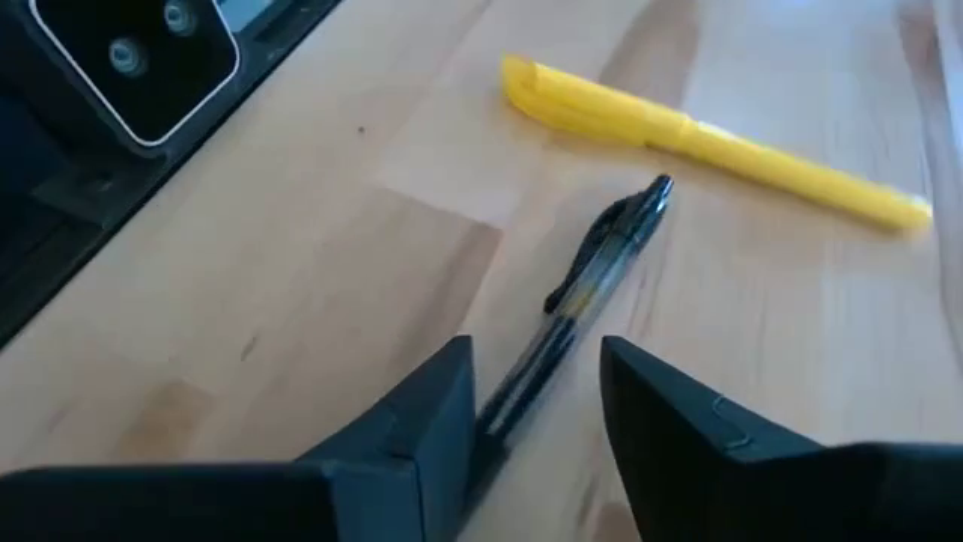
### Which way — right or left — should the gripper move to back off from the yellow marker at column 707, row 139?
Left.

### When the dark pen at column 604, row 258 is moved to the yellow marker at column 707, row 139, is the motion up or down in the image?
Up.

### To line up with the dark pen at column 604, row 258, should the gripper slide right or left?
Right.

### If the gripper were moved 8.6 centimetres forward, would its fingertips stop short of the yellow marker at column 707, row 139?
No.

